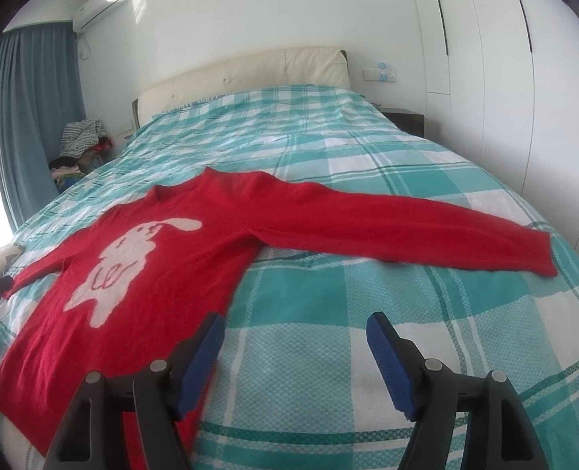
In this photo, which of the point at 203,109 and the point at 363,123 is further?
the point at 203,109

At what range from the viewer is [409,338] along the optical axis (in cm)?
13.8

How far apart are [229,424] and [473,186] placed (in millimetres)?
367

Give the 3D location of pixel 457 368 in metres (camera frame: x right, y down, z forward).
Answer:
(0.107, 0.083, 0.112)

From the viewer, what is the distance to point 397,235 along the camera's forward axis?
0.728 feet

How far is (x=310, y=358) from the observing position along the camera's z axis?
0.140 meters

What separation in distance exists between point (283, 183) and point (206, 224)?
0.127 metres

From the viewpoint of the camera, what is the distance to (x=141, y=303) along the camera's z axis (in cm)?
19.2

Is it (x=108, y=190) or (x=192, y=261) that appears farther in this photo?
(x=108, y=190)

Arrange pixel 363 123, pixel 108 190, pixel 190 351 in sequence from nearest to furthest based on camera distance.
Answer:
pixel 190 351, pixel 108 190, pixel 363 123

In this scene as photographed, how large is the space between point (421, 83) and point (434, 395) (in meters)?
2.076

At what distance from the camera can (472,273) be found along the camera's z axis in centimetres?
16.9

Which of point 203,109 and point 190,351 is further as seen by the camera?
point 203,109

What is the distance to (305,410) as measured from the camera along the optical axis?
110 mm

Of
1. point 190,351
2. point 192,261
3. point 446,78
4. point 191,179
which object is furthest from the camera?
point 446,78

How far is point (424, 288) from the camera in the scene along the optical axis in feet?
0.558

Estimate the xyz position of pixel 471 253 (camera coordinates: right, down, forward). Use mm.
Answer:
(170, 14, 182)

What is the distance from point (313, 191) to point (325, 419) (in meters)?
0.266

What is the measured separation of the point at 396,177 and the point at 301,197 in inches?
5.47

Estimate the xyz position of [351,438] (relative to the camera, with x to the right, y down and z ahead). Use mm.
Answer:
(32, 105, 92)

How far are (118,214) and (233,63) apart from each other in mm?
1492

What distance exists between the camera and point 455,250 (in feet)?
0.623

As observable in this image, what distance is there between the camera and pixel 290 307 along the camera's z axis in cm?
17.8
